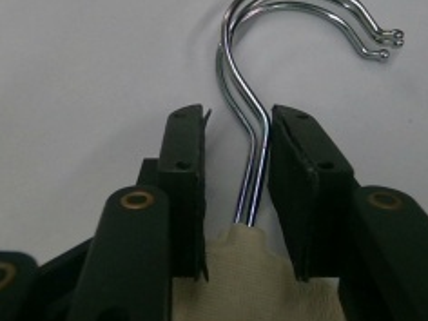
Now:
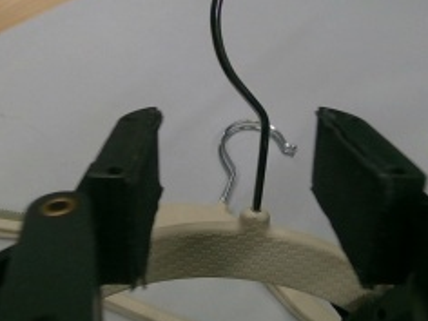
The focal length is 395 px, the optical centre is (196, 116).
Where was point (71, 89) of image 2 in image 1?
out of view
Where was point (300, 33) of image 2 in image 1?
out of view
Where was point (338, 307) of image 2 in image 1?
moved
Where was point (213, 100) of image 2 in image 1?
out of view
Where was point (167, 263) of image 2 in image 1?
moved
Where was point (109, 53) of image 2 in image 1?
out of view
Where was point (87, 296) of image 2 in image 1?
on the gripper
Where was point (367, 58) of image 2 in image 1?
out of view
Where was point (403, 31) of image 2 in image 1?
out of view
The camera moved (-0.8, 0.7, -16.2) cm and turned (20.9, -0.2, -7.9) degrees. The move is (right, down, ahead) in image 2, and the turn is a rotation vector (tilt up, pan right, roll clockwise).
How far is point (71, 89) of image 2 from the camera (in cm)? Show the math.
Same point in image 1: out of view, so can't triangulate
Depth by eye ≈ 32.2 cm
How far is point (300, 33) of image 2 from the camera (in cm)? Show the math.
Same point in image 1: out of view, so can't triangulate
Depth by eye ≈ 37.6 cm
